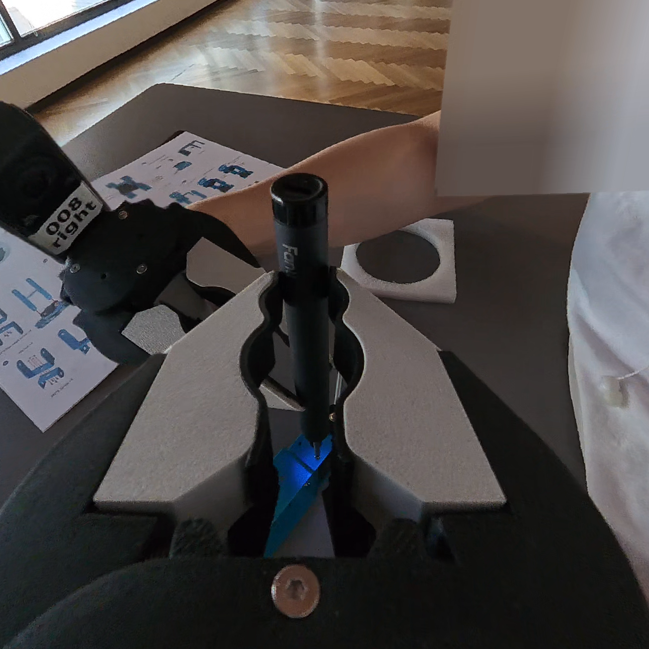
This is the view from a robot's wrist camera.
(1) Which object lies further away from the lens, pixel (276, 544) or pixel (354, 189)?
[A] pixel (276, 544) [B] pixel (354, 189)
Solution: B
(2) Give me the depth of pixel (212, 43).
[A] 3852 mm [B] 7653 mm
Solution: A
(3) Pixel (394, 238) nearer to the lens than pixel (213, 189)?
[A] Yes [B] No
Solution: A
